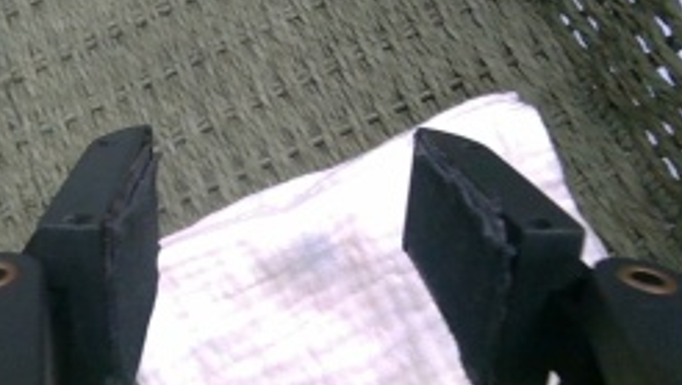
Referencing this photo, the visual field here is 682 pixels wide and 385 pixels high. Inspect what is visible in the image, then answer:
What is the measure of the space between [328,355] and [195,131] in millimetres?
92

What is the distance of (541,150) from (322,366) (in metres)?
0.09

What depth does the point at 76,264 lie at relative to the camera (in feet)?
0.24

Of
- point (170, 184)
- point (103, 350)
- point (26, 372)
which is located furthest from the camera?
point (170, 184)

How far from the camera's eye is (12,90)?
0.700 feet

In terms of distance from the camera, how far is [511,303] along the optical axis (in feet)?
0.26

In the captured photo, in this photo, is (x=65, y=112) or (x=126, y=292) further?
(x=65, y=112)

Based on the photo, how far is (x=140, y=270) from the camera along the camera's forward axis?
89 mm

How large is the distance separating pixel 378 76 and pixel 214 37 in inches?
2.48

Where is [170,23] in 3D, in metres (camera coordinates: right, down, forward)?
(-0.065, -0.065, 0.222)

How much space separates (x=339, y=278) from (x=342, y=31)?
95 mm

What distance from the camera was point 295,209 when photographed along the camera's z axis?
179 millimetres

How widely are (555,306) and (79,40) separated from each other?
20.2 centimetres

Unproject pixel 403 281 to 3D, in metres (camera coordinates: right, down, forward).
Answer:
(0.018, 0.026, 0.183)

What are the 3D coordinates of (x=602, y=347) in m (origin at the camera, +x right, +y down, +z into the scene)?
(0.028, 0.017, 0.071)

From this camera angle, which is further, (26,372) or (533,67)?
(533,67)

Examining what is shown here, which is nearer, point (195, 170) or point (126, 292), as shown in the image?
point (126, 292)

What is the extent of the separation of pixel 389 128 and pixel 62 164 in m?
0.12

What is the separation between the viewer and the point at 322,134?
216mm

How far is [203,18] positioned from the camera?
224 mm

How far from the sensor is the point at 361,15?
0.23 meters

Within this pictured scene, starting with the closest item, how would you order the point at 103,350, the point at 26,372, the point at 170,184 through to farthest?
the point at 26,372
the point at 103,350
the point at 170,184

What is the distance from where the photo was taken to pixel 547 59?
0.23 metres
